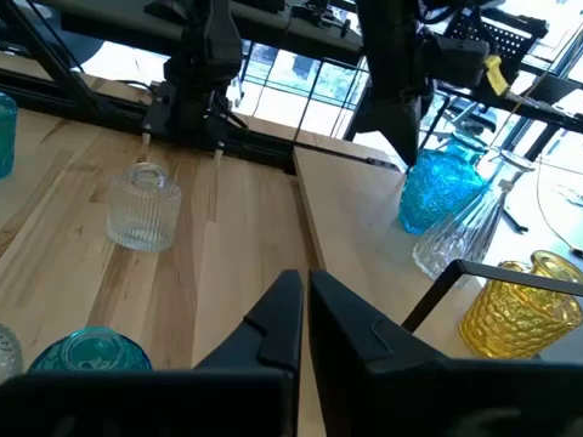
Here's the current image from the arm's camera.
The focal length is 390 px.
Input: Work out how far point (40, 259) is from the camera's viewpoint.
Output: Point (40, 259) sits about 34.2 centimeters away.
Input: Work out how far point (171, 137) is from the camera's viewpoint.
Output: Point (171, 137) sits about 57.0 centimeters away.
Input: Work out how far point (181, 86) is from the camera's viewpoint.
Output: Point (181, 86) sits about 53.3 centimeters away.
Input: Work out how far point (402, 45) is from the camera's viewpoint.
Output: Point (402, 45) sits about 38.3 centimeters away.
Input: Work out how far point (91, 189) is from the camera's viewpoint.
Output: Point (91, 189) sits about 44.2 centimeters away.
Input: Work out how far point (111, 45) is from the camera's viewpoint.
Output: Point (111, 45) sits about 87.5 centimeters away.
